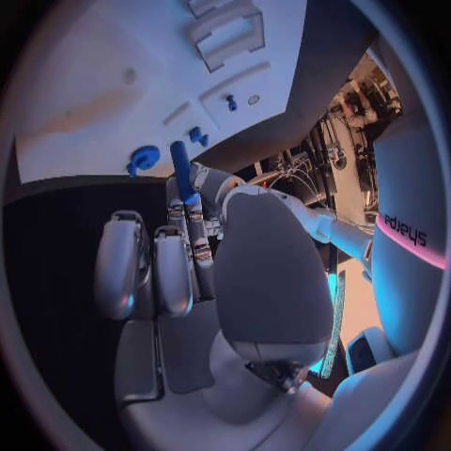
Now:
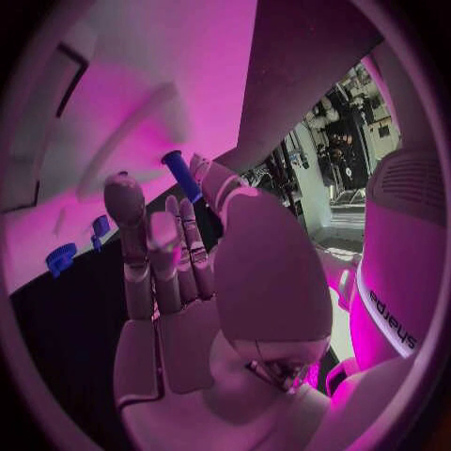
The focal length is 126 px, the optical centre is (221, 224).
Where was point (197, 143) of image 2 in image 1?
[266, 97]
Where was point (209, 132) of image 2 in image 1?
[274, 92]
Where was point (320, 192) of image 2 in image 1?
[356, 195]
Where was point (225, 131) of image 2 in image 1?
[281, 95]
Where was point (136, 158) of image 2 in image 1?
[241, 90]
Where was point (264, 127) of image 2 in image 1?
[304, 100]
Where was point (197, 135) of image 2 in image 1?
[268, 92]
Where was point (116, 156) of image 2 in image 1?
[237, 83]
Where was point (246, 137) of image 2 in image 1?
[291, 106]
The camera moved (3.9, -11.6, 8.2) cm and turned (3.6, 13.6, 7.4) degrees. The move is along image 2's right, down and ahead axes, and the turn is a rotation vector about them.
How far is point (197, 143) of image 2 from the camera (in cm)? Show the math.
In image 1: (266, 97)
Lens distortion: too large to triangulate
Depth by eye ≈ 12.5 cm
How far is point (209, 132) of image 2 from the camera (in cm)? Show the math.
In image 1: (274, 92)
Lens distortion: too large to triangulate
Depth by eye ≈ 11.9 cm
